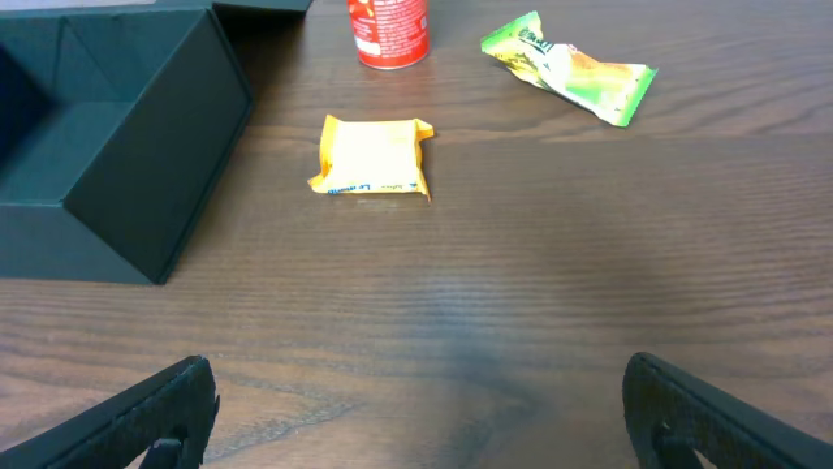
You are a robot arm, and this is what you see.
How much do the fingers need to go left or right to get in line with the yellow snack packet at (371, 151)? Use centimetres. left: 2.8 centimetres
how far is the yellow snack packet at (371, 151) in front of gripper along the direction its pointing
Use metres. approximately 0.203 metres
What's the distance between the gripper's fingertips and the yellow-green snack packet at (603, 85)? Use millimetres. approximately 284 millimetres
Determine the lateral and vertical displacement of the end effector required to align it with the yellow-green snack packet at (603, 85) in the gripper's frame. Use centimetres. right: 13.5 centimetres, then up: 4.2 centimetres
